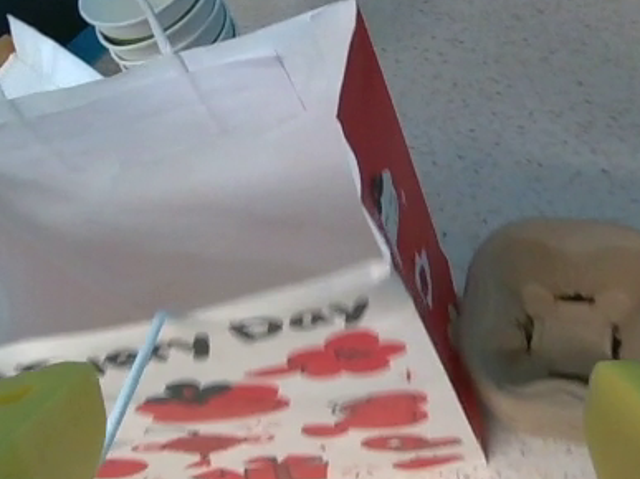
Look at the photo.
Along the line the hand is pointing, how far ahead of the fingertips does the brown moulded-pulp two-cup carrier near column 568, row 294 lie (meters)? 0.222 meters.
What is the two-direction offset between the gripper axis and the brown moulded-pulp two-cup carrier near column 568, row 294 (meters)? 0.129 meters right, 0.159 meters down.
